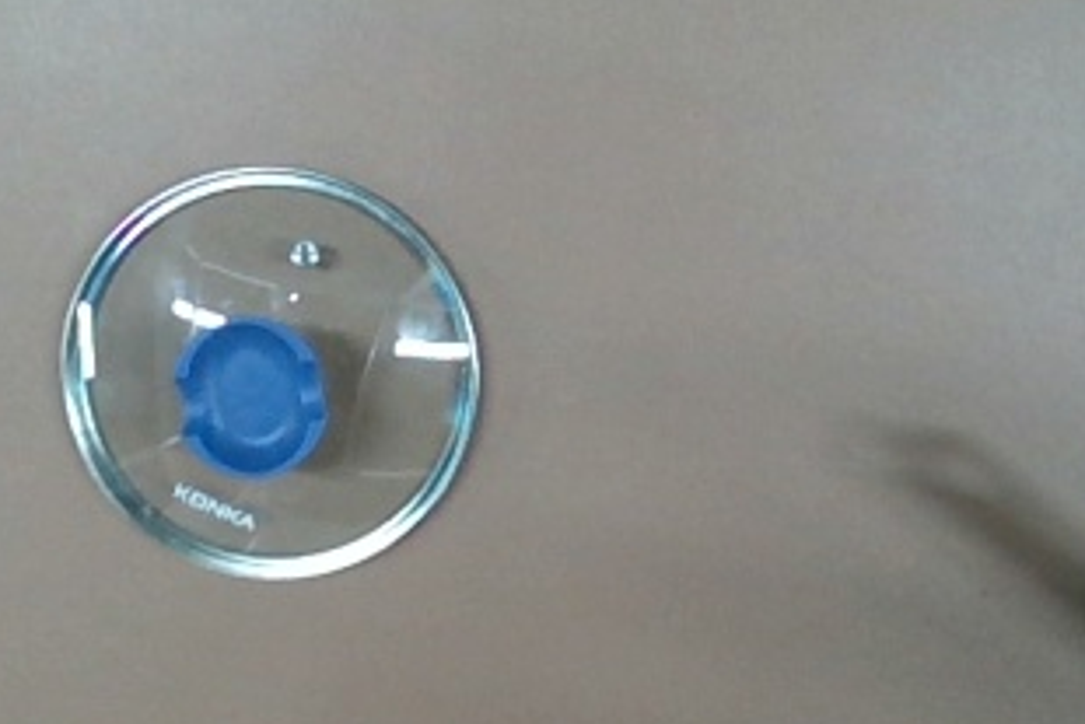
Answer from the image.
- Camera distance of the blue knob at [250, 379]?
- 20.3 inches.
- How broad is the blue knob at [250, 379]?
- 2.1 inches.
